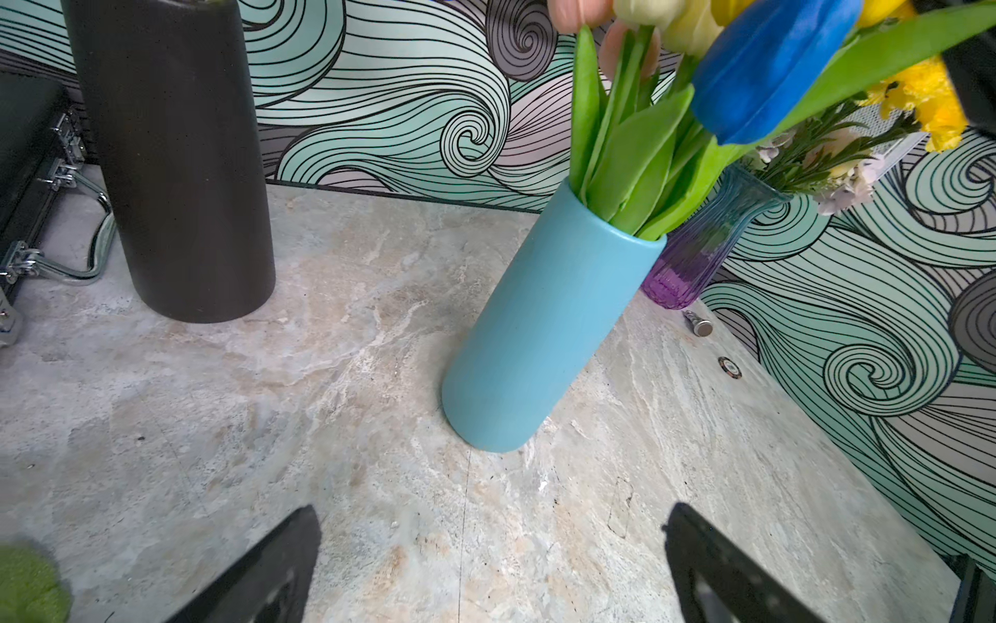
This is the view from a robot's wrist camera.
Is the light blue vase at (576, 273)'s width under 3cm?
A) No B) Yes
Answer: A) No
